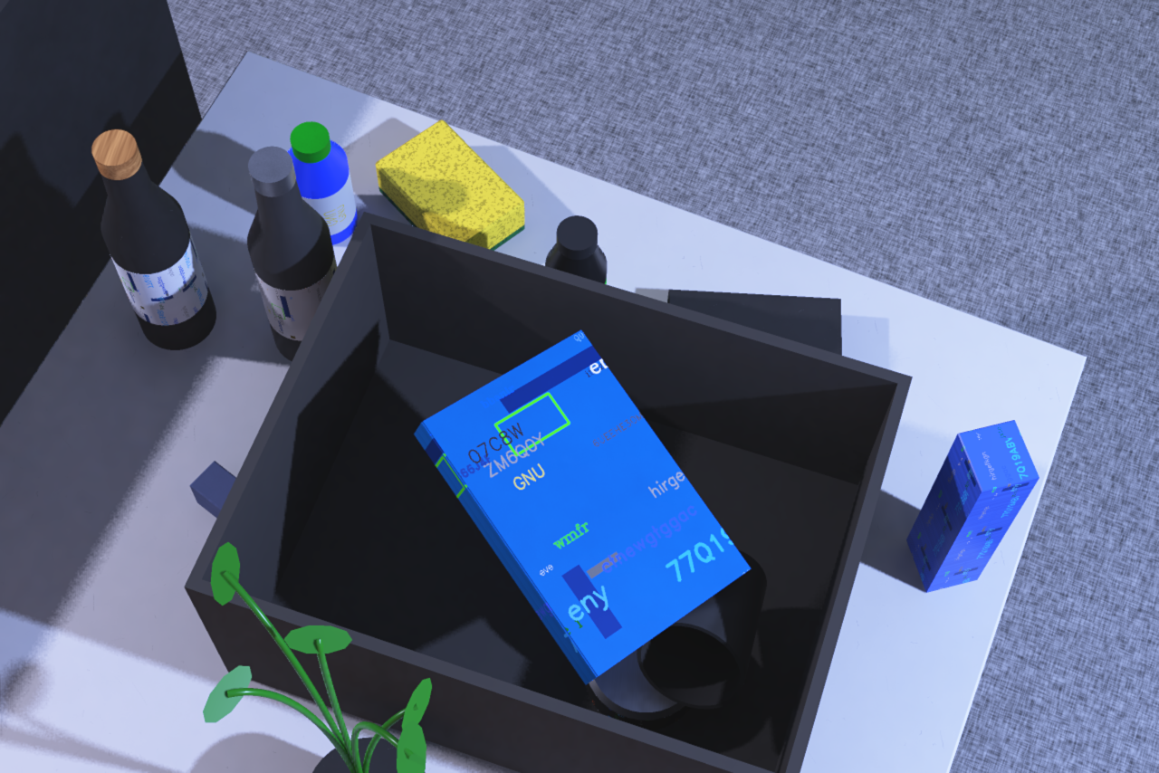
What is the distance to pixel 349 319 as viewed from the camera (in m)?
1.235

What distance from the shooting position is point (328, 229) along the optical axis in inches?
49.02

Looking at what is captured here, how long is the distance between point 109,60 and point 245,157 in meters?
0.142

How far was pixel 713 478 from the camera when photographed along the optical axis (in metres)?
1.309

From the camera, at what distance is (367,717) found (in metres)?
1.214

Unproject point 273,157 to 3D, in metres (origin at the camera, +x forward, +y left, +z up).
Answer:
(1.164, 0.207, 0.155)

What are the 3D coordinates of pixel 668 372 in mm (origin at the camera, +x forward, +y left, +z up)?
(1255, -65, 10)

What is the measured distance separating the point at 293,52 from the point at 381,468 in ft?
4.659

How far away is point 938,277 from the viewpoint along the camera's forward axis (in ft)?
7.926

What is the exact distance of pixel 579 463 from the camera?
3.712 feet

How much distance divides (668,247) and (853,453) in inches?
9.90

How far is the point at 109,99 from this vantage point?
146.9 centimetres

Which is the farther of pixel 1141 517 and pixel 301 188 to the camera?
pixel 1141 517

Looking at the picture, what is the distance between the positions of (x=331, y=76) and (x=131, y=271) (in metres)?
1.362

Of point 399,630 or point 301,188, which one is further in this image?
point 301,188

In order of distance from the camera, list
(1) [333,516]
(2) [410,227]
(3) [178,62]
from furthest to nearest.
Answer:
(3) [178,62] → (1) [333,516] → (2) [410,227]

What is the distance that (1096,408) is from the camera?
2.323 metres
